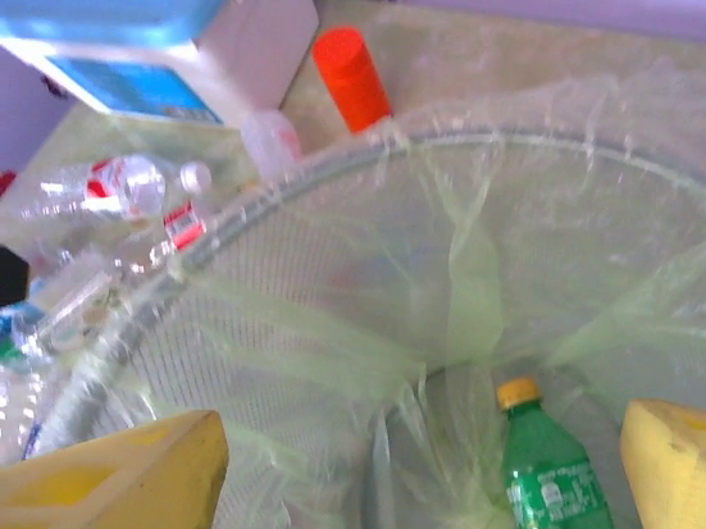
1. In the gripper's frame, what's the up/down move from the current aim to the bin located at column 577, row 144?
Up 0.030 m.
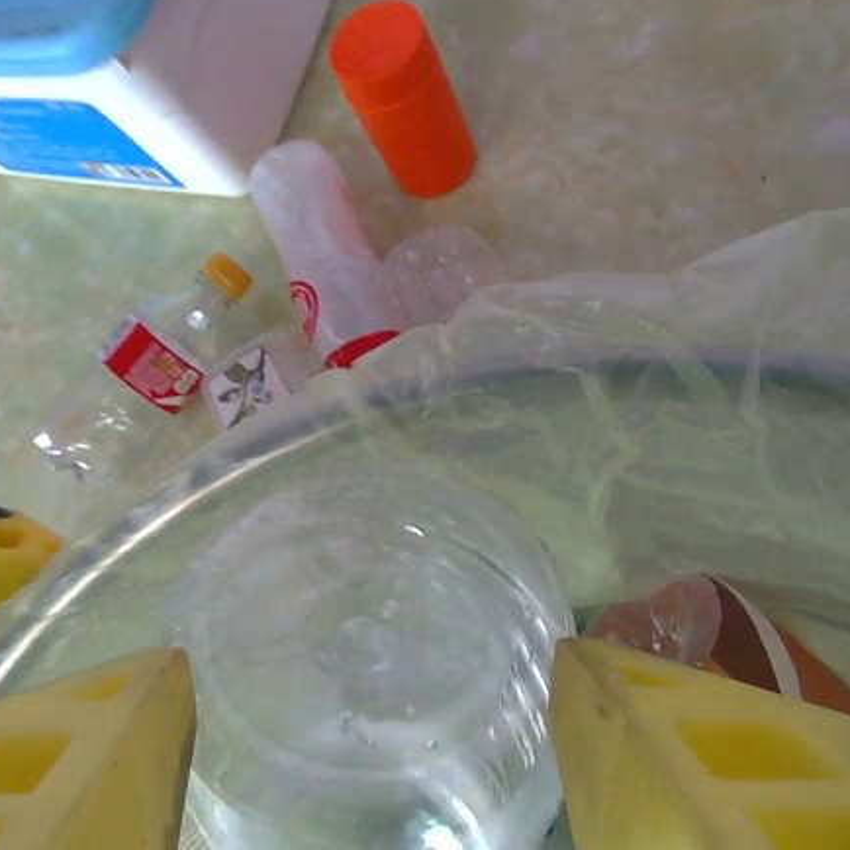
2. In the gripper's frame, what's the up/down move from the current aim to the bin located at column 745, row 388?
Up 0.030 m.
